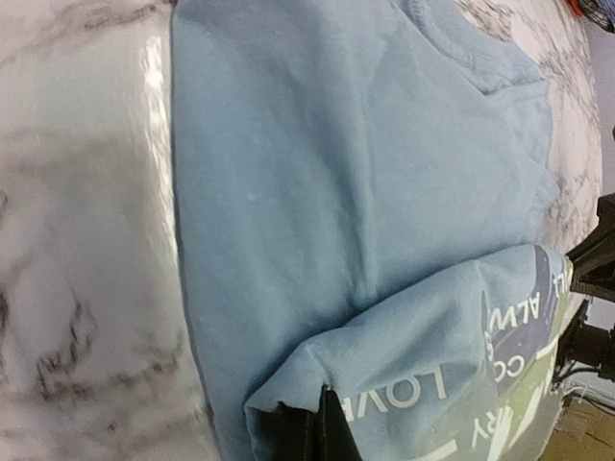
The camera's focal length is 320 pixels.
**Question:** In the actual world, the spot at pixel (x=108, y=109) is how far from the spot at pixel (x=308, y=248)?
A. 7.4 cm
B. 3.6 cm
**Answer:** A.

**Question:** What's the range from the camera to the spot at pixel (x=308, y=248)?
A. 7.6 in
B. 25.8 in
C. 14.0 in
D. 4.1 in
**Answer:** D.

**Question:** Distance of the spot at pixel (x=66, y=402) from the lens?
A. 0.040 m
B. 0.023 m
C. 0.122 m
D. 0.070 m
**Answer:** D.

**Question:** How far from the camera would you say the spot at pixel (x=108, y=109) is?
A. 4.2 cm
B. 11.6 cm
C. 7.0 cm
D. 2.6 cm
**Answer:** C.

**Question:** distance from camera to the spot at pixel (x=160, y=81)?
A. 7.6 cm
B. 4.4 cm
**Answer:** A.

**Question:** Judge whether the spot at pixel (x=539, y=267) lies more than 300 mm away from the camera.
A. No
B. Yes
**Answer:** A.

